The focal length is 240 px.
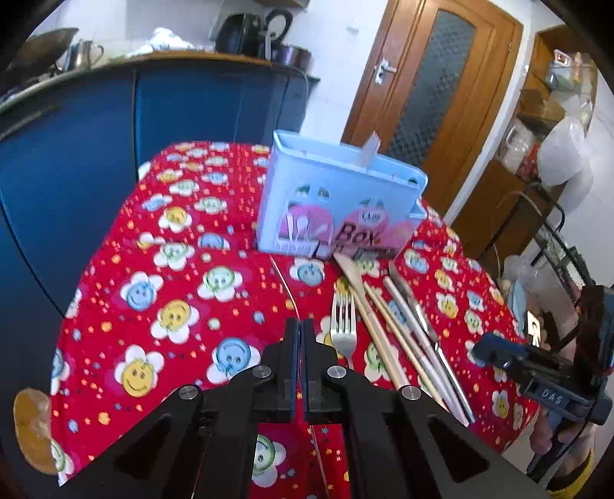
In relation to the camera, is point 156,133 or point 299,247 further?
point 156,133

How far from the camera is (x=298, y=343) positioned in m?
0.100

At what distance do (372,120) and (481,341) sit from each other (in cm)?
145.0

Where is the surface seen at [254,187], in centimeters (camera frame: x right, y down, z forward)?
(-6.9, -10.9, 32.9)

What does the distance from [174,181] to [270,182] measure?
0.183 meters

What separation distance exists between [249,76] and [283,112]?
43.4 cm

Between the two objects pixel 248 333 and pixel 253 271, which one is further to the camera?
pixel 253 271

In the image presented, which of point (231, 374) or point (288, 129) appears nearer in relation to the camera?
point (231, 374)

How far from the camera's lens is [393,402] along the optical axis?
64 millimetres

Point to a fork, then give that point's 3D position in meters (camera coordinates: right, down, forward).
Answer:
[344,332], at (0.036, 0.060, 0.195)

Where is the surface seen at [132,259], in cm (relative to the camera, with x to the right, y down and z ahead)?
(-16.3, -0.3, 18.6)

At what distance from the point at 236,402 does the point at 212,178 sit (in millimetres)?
332

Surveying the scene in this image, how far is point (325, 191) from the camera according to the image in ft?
0.654

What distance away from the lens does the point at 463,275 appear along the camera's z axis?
30.8 cm

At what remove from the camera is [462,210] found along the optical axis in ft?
4.072

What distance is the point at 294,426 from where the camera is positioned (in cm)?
13.2

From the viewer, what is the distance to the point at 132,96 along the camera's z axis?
0.339 meters

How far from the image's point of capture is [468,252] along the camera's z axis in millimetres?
1152
